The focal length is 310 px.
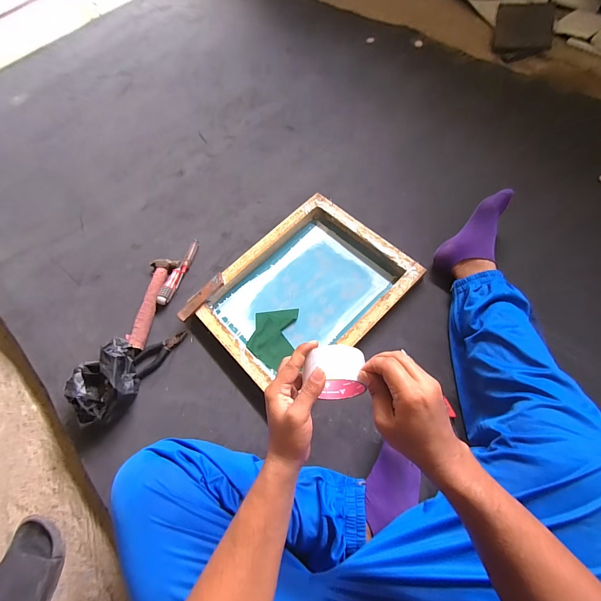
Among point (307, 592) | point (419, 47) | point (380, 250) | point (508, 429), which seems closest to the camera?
point (307, 592)

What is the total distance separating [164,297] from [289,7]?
4.637 feet

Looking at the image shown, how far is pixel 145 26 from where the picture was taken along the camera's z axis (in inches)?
53.42

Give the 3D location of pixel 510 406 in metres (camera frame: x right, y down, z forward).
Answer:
(0.358, 0.182, 0.533)

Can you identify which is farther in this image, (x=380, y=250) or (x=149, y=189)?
(x=149, y=189)

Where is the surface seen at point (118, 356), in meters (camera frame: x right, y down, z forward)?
(-0.384, 0.119, 0.655)

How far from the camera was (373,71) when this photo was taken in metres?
1.096

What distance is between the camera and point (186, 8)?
139.7 cm

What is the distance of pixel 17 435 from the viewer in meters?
0.734

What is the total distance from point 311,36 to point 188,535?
1.604 metres

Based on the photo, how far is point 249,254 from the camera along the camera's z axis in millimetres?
822

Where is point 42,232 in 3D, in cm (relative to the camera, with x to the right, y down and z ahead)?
(-78.0, -20.6, 93.9)

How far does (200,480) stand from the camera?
51.8 centimetres

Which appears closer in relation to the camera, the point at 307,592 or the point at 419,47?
the point at 307,592

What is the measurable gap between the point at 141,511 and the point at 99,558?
0.271m

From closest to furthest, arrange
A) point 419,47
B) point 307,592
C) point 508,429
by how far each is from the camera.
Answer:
point 307,592 → point 508,429 → point 419,47

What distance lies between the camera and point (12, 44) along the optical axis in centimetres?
140.2

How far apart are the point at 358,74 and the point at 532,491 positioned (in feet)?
4.139

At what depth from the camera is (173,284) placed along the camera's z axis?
82.6cm

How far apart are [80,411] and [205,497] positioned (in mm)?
360

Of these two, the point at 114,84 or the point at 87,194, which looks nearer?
the point at 87,194

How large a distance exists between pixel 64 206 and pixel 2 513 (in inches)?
32.41

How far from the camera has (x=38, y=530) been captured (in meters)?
0.614
